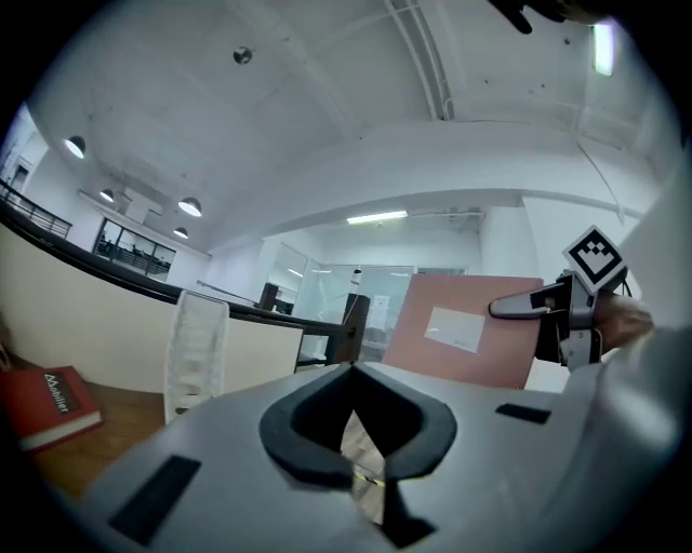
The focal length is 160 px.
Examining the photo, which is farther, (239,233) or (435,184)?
(239,233)

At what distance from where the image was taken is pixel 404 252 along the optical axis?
322.4cm

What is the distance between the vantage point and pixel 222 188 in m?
3.36

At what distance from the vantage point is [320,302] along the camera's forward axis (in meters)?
3.95

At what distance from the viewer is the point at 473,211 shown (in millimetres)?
2173

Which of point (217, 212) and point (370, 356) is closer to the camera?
point (370, 356)

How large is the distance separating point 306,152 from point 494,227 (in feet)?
10.33

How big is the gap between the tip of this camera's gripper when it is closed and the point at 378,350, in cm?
312.8

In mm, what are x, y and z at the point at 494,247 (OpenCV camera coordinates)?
(1865, -386, 1669)

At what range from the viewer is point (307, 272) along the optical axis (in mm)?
4056

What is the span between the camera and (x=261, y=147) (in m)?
2.32

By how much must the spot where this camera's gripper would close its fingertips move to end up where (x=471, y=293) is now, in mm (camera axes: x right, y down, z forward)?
(191, -28, 118)

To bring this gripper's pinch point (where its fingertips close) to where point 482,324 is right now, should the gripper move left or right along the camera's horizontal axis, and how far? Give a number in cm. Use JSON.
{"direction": "right", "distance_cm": 18.8}

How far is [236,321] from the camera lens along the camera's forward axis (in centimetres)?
44.0

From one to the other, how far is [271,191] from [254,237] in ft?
3.20

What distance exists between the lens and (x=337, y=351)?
115.9 centimetres

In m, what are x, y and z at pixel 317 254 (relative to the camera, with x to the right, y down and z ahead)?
(-0.828, -0.617, 4.195)

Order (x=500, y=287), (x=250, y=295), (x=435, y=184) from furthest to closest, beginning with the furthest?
(x=250, y=295)
(x=435, y=184)
(x=500, y=287)

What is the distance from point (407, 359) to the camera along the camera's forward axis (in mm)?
273

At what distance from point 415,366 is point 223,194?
5.51 metres

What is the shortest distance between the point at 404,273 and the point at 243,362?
120.00 inches

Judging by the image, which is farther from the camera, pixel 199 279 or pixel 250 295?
pixel 199 279

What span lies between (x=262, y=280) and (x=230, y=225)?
7.472 feet

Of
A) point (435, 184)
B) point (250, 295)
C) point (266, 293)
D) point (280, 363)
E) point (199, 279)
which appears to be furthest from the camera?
point (199, 279)

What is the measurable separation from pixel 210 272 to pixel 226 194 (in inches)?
107.19

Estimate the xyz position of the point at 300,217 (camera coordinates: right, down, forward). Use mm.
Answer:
(-624, -771, 1966)

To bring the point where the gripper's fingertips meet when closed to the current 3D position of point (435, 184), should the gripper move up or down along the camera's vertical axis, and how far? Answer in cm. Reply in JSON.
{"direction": "up", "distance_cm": 81.5}
